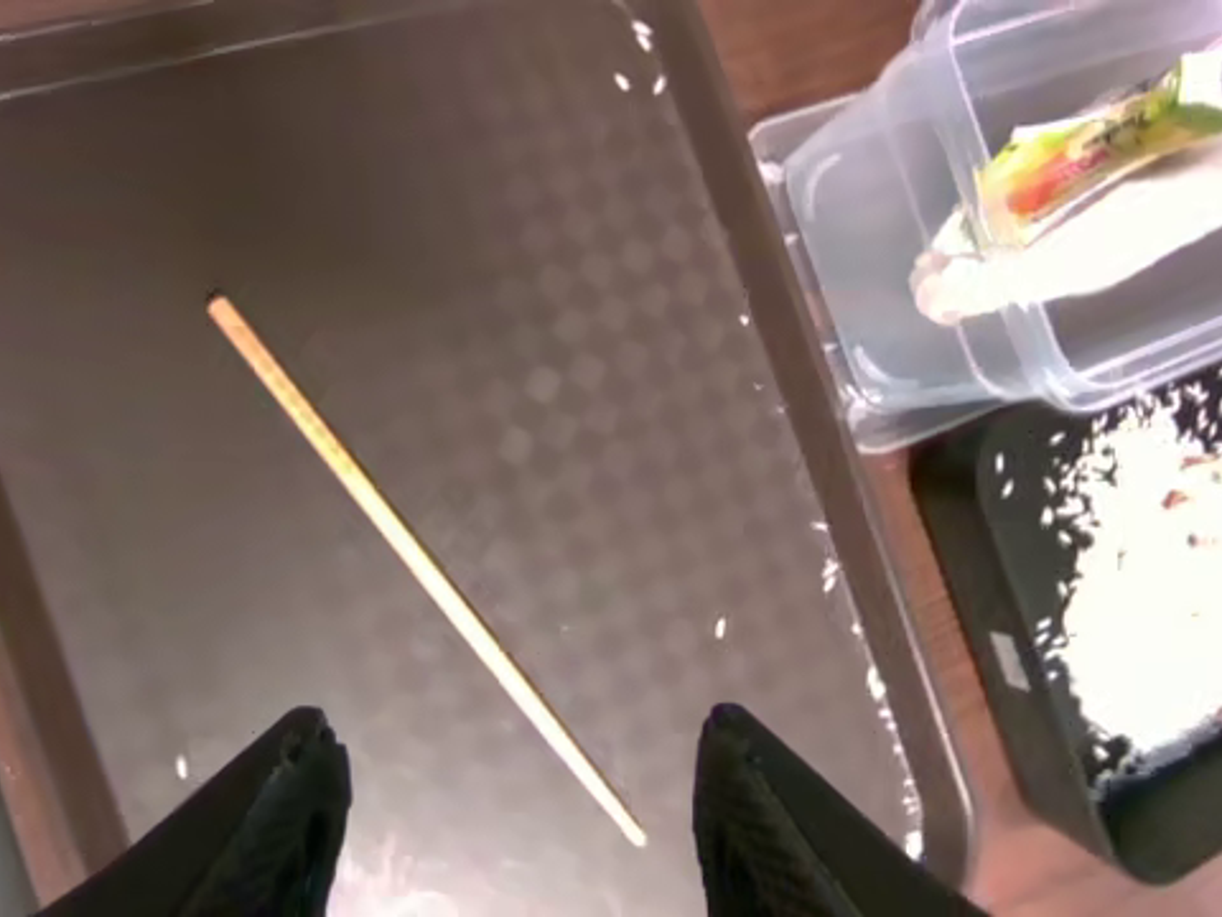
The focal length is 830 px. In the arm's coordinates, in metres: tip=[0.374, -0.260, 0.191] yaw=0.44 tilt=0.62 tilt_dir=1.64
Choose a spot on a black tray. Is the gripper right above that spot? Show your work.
Black tray: at (1174, 811)
Going straight down, the gripper lands at: (360, 624)
Gap right in the image ≈ 0.323 m
Gap up in the image ≈ -0.076 m
Image right, in the arm's axes = (cos(yaw), sin(yaw)) = (cos(0.44), sin(0.44)) = (0.905, 0.426)
Image up, in the arm's axes = (-sin(yaw), cos(yaw)) = (-0.426, 0.905)
Move = gap right · image right + gap up · image up = 0.323 · (0.905, 0.426) + (-0.076) · (-0.426, 0.905) = (0.325, 0.069) m
New position = tip + move = (0.374, -0.260) + (0.325, 0.069) = (0.699, -0.191) m
Length of the move = √(0.325² + 0.069²) = 0.332 m
Lined up (within 0.02 m)? 0.332 ≥ 0.02, so no
